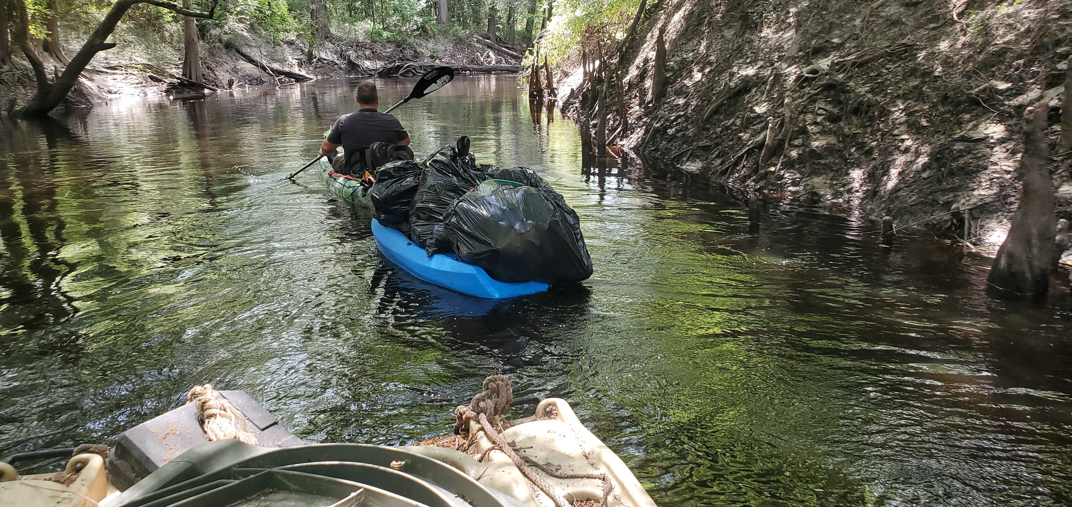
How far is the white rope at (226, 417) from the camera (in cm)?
242.8
